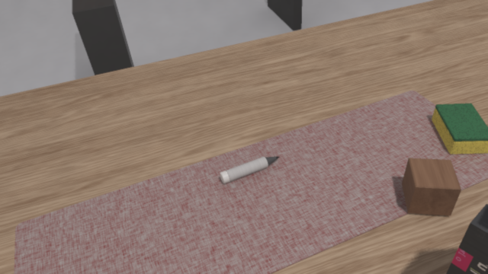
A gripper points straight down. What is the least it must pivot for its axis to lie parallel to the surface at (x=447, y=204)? approx. 0°
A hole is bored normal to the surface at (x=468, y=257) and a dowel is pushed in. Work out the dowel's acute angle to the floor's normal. approx. 90°
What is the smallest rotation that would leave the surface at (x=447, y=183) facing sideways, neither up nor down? approx. 89°
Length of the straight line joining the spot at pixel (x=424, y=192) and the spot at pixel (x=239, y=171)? approx. 24.8 cm
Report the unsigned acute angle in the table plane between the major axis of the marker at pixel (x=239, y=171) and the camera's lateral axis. approx. 25°
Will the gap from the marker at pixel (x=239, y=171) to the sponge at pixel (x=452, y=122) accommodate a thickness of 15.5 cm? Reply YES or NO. YES
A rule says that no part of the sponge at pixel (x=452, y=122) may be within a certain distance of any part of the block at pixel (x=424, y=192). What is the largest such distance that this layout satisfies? approx. 7.2 cm
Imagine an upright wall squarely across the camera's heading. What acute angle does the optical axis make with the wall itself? approx. 50°
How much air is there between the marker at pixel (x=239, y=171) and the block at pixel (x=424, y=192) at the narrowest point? approx. 17.9 cm
